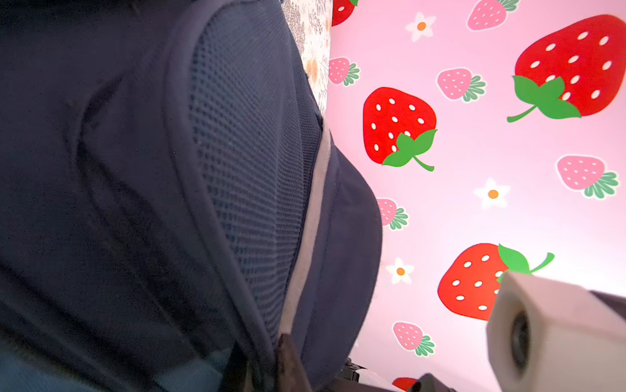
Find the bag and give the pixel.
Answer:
(45, 139)

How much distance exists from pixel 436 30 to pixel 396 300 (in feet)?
2.002

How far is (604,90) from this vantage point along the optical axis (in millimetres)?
638

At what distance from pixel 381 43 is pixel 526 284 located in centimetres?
75.0

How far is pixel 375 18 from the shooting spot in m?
0.734

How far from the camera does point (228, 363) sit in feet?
0.254

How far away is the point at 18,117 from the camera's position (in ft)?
0.168

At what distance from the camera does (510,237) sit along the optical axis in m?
0.695

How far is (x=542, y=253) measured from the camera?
2.240 feet

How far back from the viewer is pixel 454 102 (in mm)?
704

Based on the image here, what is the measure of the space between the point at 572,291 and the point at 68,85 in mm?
146

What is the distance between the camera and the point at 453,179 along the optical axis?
0.715 metres

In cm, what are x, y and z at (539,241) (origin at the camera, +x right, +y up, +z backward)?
(45.7, -8.5, -68.2)

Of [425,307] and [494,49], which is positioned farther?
[425,307]

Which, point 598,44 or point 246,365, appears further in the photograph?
point 598,44

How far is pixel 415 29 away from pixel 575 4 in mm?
276

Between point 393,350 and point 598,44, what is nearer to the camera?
point 598,44

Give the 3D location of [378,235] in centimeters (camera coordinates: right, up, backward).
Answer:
(3.7, -2.2, -18.3)
